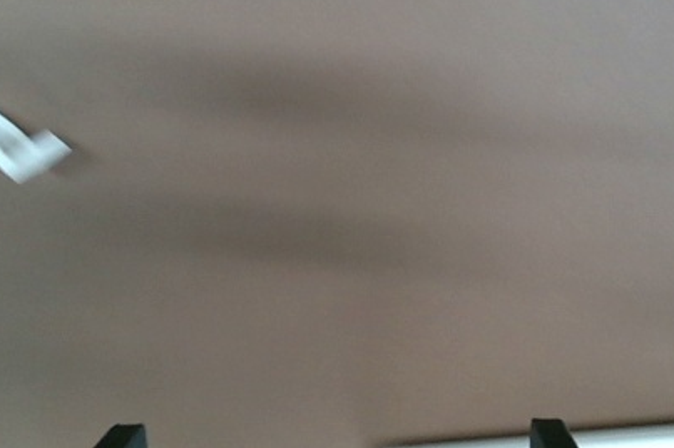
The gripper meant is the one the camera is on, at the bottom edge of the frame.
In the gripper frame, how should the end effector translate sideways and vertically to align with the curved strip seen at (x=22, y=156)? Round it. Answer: 0.19 m left, 0.06 m up
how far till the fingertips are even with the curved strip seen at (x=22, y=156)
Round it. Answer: 0.21 m
